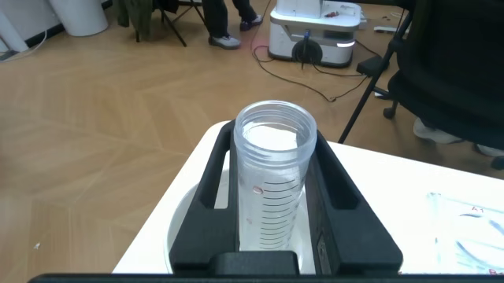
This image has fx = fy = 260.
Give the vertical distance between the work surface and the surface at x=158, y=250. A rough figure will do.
0 millimeters

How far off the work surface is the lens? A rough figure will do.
203 millimeters

